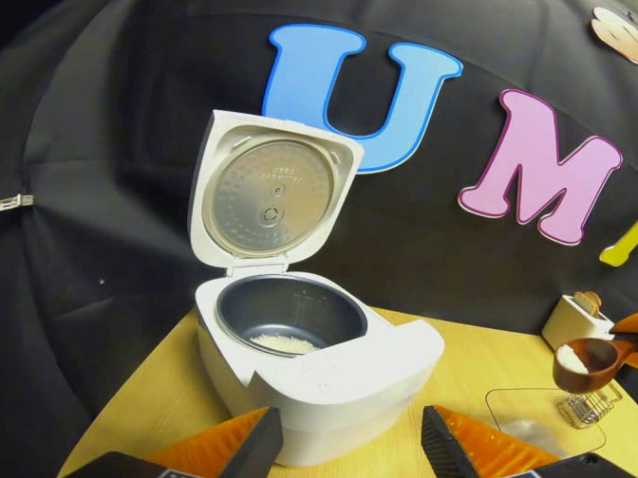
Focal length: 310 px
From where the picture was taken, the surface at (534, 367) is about 21.3 inches away.
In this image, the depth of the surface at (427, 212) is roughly 22.0 inches.
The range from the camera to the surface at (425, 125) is 18.7 inches.
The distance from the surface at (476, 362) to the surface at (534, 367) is 7.4 inches.
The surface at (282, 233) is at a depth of 18.6 inches.
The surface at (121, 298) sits 24.4 inches from the camera.
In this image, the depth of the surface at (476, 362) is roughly 21.5 inches.
